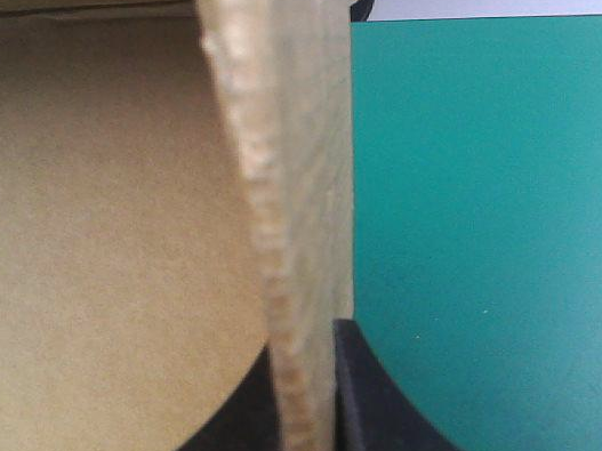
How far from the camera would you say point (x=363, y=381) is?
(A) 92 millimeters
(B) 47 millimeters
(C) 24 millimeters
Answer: (A) 92 millimeters
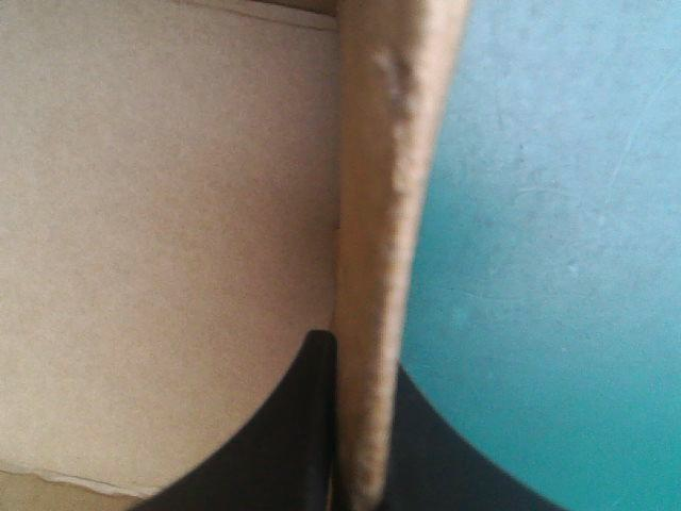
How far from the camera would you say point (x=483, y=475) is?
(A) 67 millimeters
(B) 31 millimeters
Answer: (A) 67 millimeters
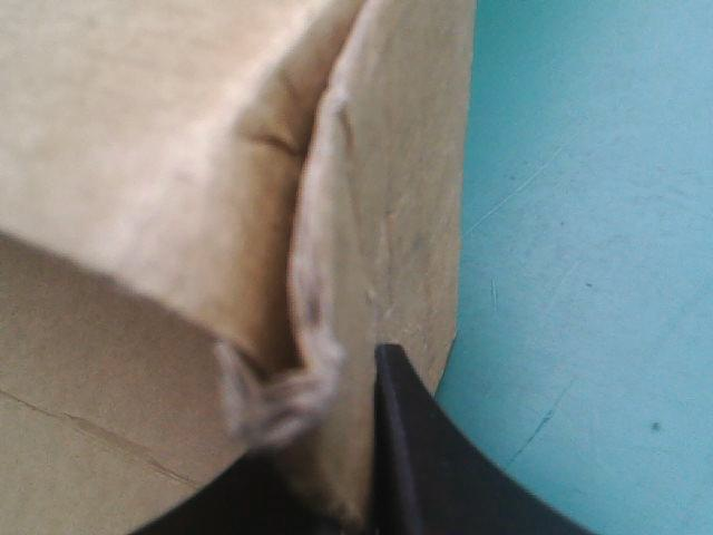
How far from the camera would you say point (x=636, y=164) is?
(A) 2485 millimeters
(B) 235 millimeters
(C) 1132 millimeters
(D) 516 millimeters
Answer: (B) 235 millimeters
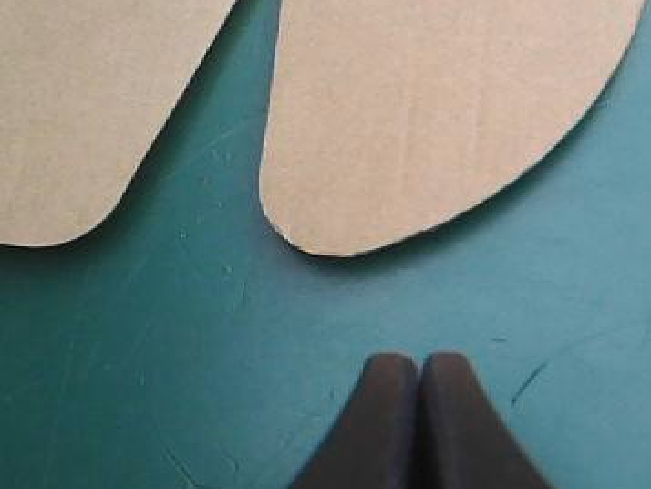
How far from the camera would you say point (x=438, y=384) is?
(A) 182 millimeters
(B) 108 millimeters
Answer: (B) 108 millimeters
